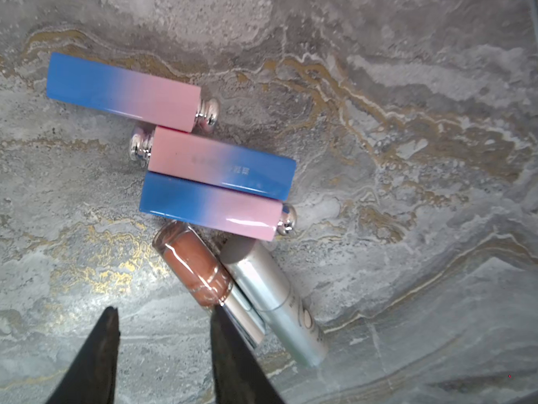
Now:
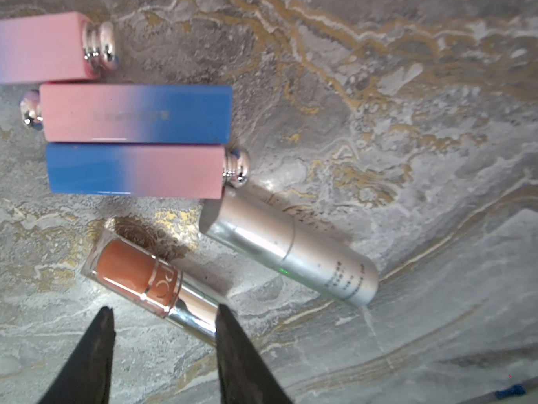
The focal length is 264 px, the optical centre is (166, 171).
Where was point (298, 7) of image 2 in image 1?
[347, 87]
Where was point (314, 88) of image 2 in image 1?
[352, 146]
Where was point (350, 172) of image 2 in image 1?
[371, 213]
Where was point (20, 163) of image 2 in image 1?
[107, 173]
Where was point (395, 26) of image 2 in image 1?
[411, 111]
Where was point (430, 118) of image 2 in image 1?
[431, 180]
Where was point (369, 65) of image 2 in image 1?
[391, 135]
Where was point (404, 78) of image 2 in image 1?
[415, 148]
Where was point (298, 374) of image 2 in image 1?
[313, 390]
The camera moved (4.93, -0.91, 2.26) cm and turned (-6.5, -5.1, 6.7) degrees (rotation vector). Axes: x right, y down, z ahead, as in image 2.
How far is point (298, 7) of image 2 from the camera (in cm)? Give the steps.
Same point in image 1: (347, 87)
Lens distortion: small, but non-square pixels can throw off triangulation
Estimated depth ≈ 9.9 cm
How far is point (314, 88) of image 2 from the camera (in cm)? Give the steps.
Same point in image 1: (352, 146)
Lens distortion: small, but non-square pixels can throw off triangulation
Estimated depth ≈ 10.8 cm
